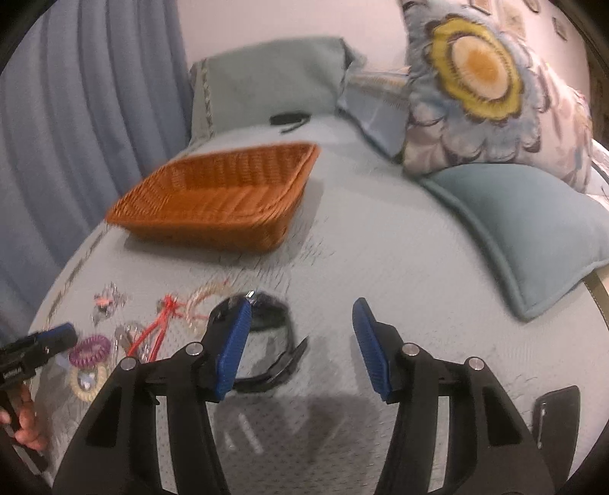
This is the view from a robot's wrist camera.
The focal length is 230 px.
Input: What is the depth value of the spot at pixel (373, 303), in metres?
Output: 0.184
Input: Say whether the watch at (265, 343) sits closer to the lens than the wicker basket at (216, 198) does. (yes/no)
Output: Yes
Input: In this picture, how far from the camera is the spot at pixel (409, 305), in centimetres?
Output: 18.0
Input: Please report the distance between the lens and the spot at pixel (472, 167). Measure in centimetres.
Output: 26.5
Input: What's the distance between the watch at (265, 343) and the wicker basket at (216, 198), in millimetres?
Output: 248
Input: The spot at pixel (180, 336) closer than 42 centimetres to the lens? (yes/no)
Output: Yes
